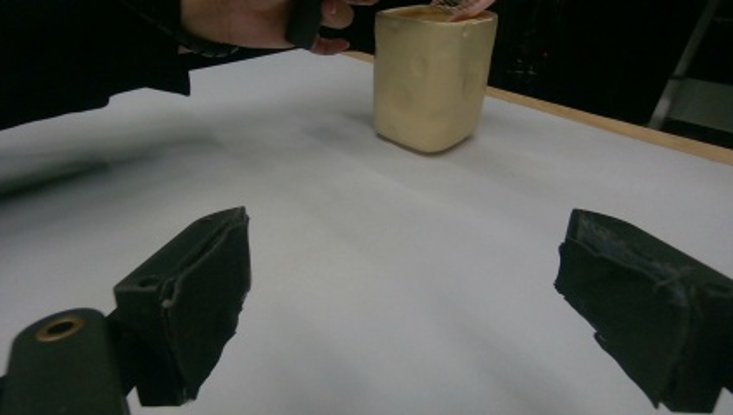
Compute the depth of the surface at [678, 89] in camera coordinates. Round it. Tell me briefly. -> Somewhere near 139 cm.
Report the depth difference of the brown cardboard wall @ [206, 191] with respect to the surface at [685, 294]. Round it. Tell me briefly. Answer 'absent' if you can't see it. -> absent
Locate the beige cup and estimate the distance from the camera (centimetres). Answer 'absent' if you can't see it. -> [434, 76], 30 cm
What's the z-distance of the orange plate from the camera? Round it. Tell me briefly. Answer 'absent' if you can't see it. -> absent
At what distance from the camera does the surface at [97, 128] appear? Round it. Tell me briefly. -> The surface at [97, 128] sits about 39 cm away.
